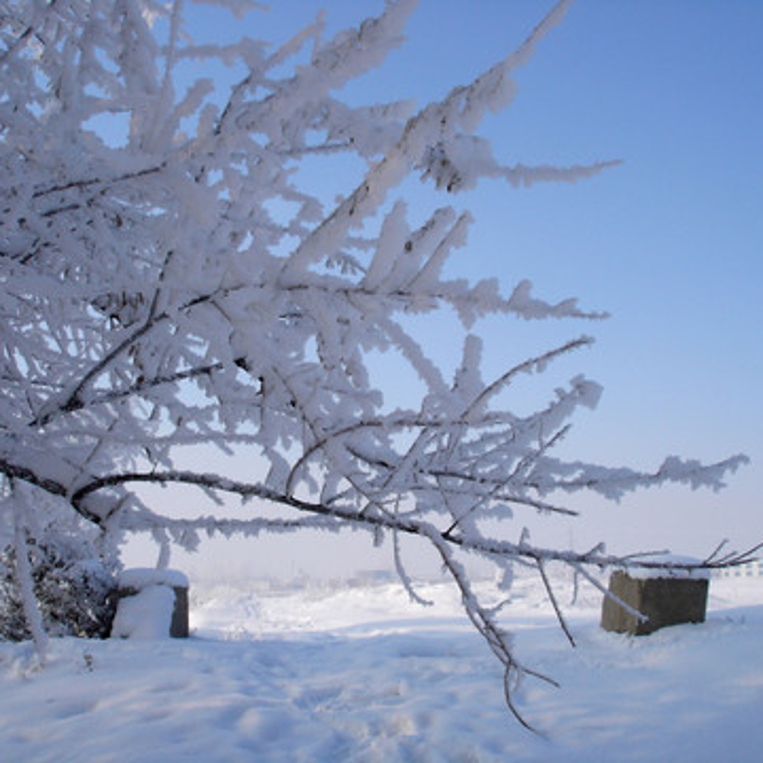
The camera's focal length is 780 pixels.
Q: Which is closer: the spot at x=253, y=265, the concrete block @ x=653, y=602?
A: The spot at x=253, y=265.
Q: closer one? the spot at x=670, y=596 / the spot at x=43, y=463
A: The spot at x=43, y=463.
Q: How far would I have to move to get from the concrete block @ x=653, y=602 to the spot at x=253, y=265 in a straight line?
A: 361 cm.
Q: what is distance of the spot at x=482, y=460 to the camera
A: 163 cm.
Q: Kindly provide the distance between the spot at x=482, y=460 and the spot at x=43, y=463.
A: 94 cm.
